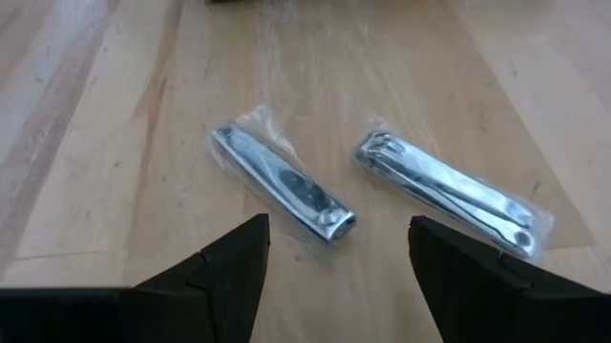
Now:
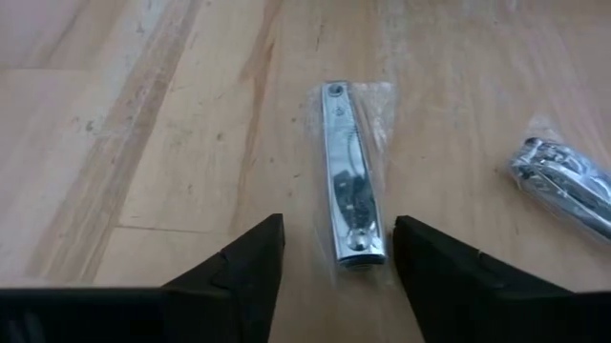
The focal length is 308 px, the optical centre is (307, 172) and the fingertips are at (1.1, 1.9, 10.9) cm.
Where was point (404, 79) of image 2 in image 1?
[277, 96]
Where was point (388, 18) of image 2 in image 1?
[266, 48]
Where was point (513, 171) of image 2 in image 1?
[358, 158]
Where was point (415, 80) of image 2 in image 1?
[287, 96]
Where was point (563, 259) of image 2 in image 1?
[401, 221]
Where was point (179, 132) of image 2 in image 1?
[77, 166]
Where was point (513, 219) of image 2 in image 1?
[363, 199]
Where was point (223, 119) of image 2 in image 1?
[120, 149]
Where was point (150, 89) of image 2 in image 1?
[48, 131]
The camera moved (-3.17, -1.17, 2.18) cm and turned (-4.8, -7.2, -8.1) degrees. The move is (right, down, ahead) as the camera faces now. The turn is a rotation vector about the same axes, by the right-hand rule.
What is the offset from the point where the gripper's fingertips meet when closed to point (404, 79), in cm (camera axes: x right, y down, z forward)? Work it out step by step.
Match in image 1: (277, 96)
Lens distortion: small
With the camera's turn undone = (277, 96) rotated by (4.8, 7.2, 8.1) degrees = (329, 67)
Disparity in x = 329 - 404 = -75 px
Pixels from centre = 329 - 307 = 22 px
Depth = (focal length * move right - pixels from centre * move ahead) / disparity = (308 * (-3.17) - 22 * 2.18) / (-75) = (-976.36 - 47.96) / (-75) = -1024.32 / (-75) = 13.7 cm
Right of the camera = (x - centre x) * depth / focal length = (404 - 307) * 13.7 / 308 = 4.3 cm
Down from the camera = (y - centre y) * depth / focal length = (79 - 172) * 13.7 / 308 = -4.1 cm
From the fingertips = (right, down, depth) - fingertips = (4.3, -4.1, 13.7) - (1.1, 1.9, 10.9) = (3.2, -6.0, 2.8) cm
Between the fingers? no
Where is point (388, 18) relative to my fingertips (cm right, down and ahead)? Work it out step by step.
Match in image 1: (266, 48)
Lens distortion: small
With the camera's turn undone = (266, 48) rotated by (4.8, 7.2, 8.1) degrees = (324, 16)
Disparity in x = 324 - 388 = -64 px
Pixels from centre = 324 - 307 = 17 px
Depth = (focal length * move right - pixels from centre * move ahead) / disparity = (308 * (-3.17) - 17 * 2.18) / (-64) = (-976.36 - 37.06) / (-64) = -1013.42 / (-64) = 15.8 cm
Right of the camera = (x - centre x) * depth / focal length = (388 - 307) * 15.8 / 308 = 4.2 cm
Down from the camera = (y - centre y) * depth / focal length = (18 - 172) * 15.8 / 308 = -7.9 cm
From the fingertips = (right, down, depth) - fingertips = (4.2, -7.9, 15.8) - (1.1, 1.9, 10.9) = (3.1, -9.8, 4.9) cm
Between the fingers? no
